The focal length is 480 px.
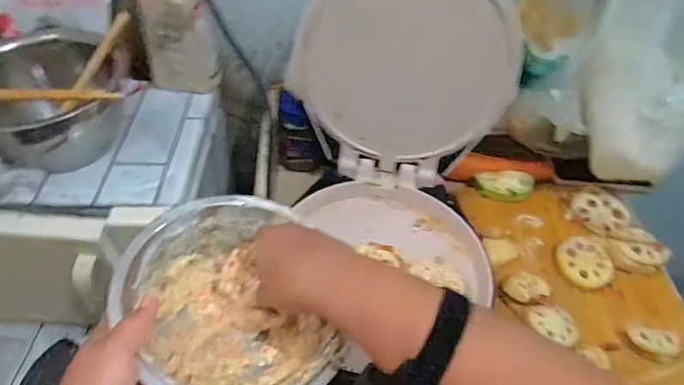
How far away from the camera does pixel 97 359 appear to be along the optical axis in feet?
1.134

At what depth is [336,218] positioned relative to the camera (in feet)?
2.162

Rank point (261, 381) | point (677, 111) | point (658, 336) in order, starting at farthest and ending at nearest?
point (658, 336) > point (677, 111) > point (261, 381)

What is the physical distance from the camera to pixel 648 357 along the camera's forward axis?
0.563 m

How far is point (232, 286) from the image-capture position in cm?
46.4

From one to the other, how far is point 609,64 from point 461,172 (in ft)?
0.808

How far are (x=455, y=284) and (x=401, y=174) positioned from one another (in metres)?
0.182

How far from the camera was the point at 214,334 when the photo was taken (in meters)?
0.453

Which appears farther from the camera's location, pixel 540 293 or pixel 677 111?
pixel 540 293

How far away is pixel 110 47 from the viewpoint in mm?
628

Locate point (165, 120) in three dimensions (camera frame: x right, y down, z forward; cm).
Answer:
(-25.7, -10.4, 69.8)

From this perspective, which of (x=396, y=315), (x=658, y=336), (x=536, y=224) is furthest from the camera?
(x=536, y=224)

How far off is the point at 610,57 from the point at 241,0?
1.645ft

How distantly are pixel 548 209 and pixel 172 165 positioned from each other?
541 mm

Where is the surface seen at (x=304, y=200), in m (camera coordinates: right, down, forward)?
(-0.051, 0.011, 0.656)

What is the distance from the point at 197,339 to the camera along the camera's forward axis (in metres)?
0.446

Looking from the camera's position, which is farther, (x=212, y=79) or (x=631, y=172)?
(x=212, y=79)

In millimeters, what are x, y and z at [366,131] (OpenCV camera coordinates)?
(34, -86, 669)

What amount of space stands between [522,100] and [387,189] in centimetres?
21.8

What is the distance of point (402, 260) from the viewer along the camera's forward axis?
60.2 cm

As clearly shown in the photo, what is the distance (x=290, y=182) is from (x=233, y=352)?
34.4cm

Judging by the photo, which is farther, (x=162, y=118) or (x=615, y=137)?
(x=162, y=118)

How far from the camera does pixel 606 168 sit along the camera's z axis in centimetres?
64.9
